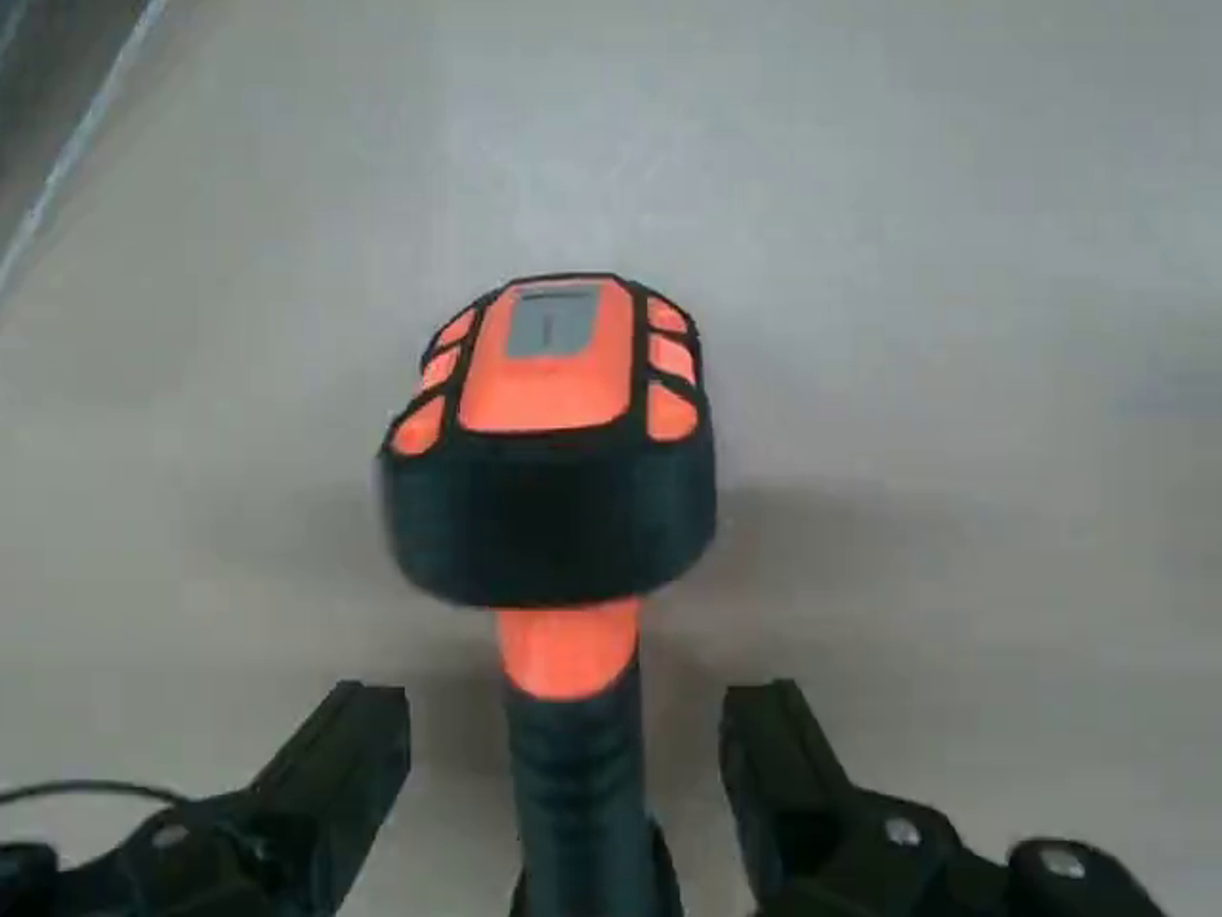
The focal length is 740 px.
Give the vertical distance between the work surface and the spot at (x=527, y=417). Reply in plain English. Its height is 8.3 centimeters.
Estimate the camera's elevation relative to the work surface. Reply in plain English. It's 22.3 centimeters up.
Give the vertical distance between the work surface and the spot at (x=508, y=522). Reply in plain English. It's 9.1 centimeters up.
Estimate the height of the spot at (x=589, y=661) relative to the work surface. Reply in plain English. It's 7.6 centimeters up.
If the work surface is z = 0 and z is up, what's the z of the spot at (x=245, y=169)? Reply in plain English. Its height is 0.0 centimeters.
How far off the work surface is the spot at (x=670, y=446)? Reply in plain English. It's 8.8 centimeters up.
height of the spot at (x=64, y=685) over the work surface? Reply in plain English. Its height is 0.0 centimeters.
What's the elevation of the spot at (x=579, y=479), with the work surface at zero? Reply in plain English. It's 9.1 centimeters up.
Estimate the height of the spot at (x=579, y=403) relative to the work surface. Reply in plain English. It's 8.1 centimeters up.
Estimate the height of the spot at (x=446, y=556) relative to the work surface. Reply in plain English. Its height is 8.9 centimeters.
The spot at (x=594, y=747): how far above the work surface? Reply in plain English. It's 7.4 centimeters up.
